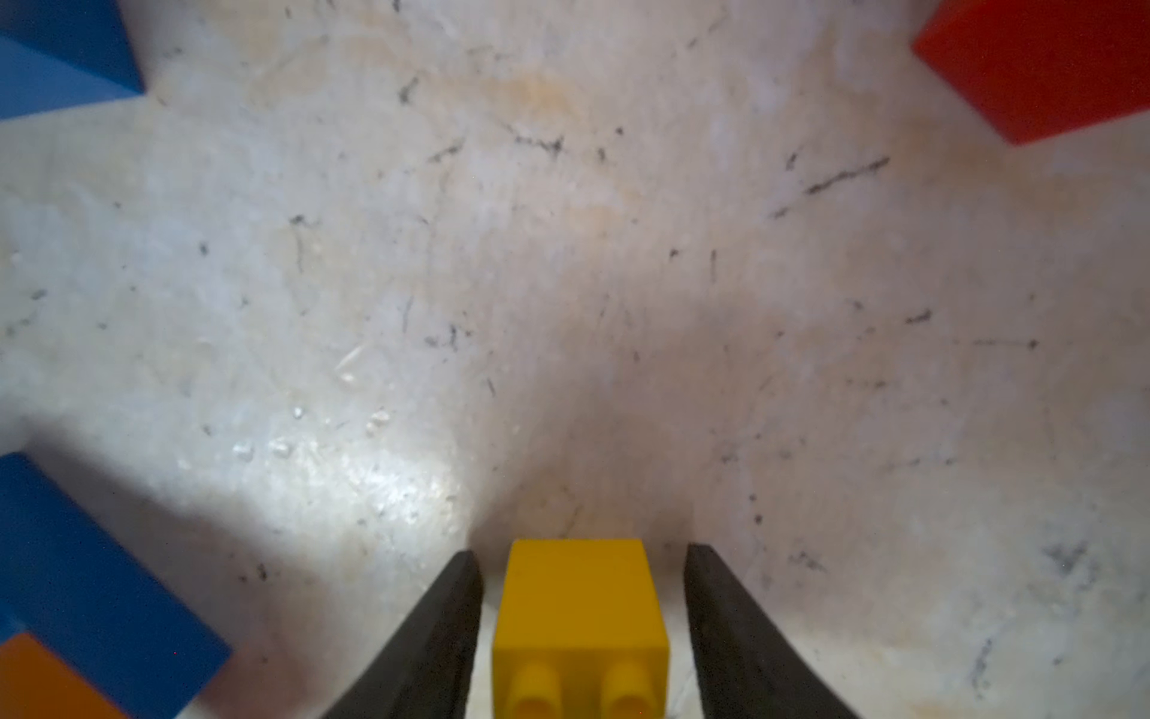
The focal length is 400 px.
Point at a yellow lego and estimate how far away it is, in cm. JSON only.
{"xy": [581, 652], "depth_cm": 6.8}
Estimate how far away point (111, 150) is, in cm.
8.0
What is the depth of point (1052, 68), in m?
0.07
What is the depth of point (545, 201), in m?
0.09
